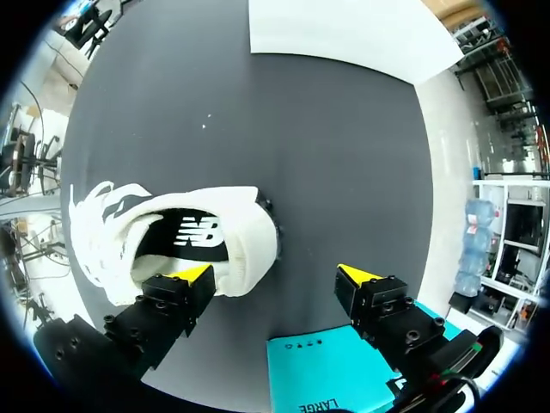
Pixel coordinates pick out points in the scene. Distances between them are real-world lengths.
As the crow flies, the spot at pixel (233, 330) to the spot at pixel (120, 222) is 20.5 cm.
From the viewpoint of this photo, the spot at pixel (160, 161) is 18.4 cm away.
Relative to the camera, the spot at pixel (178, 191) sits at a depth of 18.9 cm.
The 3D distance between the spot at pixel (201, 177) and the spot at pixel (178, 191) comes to 3.3 cm.
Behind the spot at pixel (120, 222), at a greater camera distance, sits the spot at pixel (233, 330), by 11.1 cm.
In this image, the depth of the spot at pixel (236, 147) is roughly 19.4 cm.
